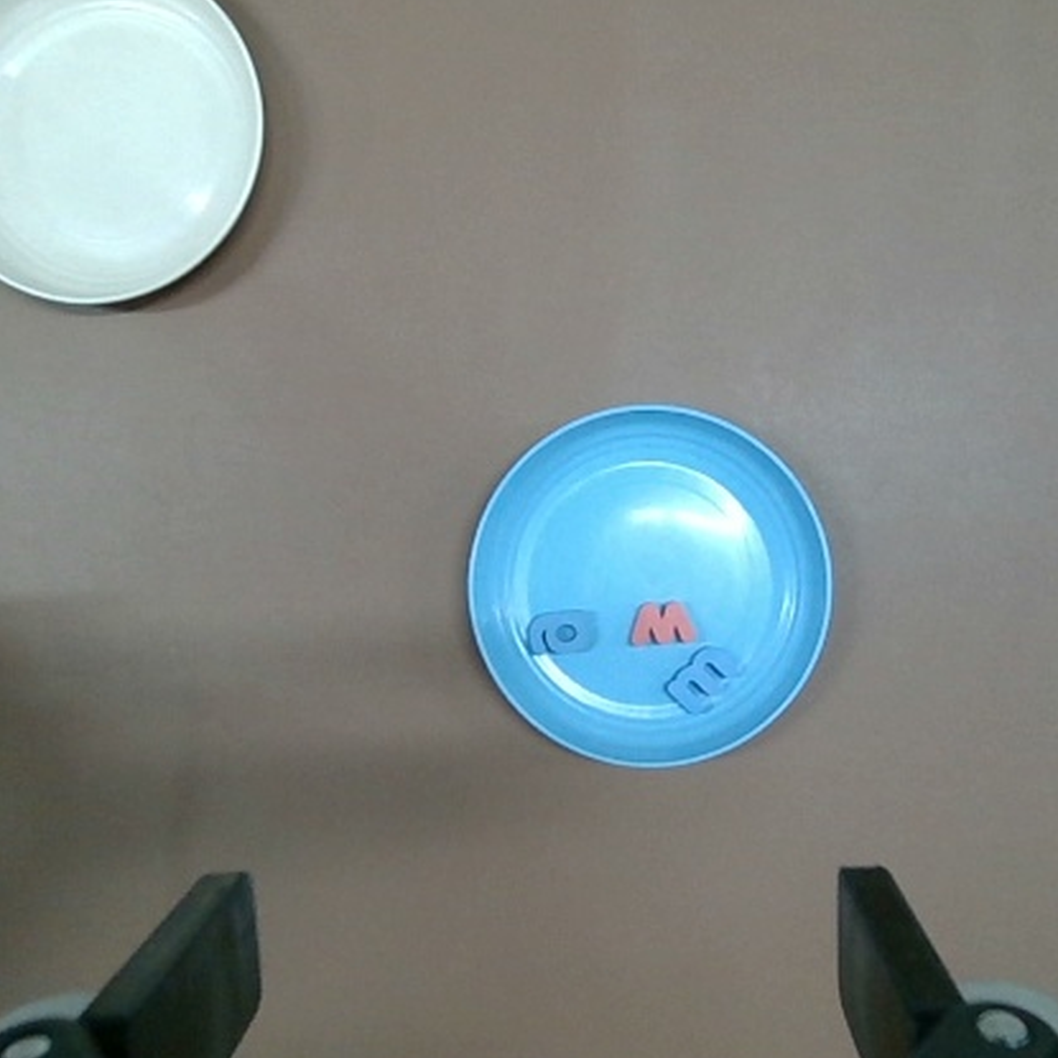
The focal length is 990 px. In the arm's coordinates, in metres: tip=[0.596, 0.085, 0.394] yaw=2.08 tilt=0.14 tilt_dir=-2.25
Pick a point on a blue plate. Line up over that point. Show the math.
Blue plate: at (651, 557)
Going straight down, the gripper lands at: (626, 638)
Error right in the picture ~ 0.014 m
Error up in the picture ~ 0.046 m
Picture right, in the arm's axes = (cos(yaw), sin(yaw)) = (cos(2.08), sin(2.08)) = (-0.487, 0.873)
Picture up, in the arm's axes = (-sin(yaw), cos(yaw)) = (-0.873, -0.487)
Move = error right * picture right + error up * picture up = 0.014 * (-0.487, 0.873) + 0.046 * (-0.873, -0.487) = (-0.047, -0.010) m
New position = tip + move = (0.596, 0.085) + (-0.047, -0.010) = (0.549, 0.075) m
Length of the move = sqrt((-0.047)**2 + (-0.010)**2) = 0.048 m
Lined up before moving (within 0.02 m)? 0.048 >= 0.02, so no
